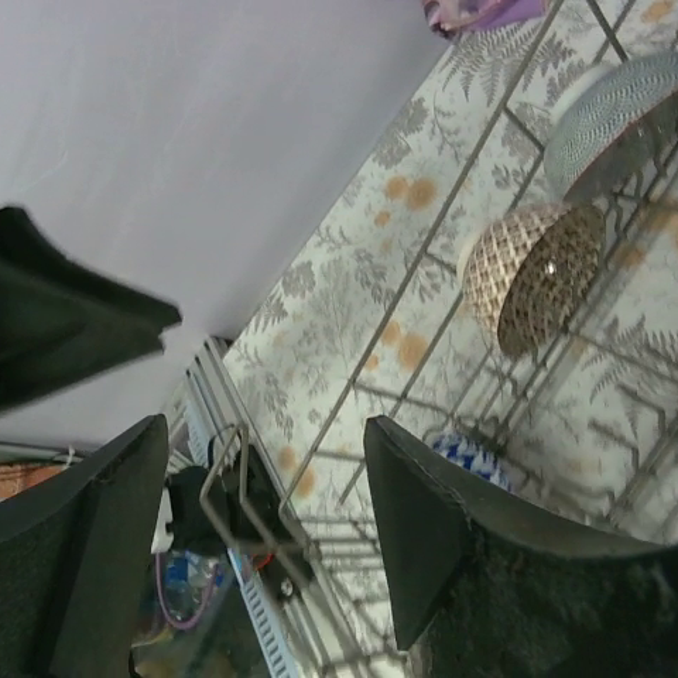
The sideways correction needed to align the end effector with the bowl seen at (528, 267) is 16.2cm to the right.
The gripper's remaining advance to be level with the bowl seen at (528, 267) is 17.7cm.
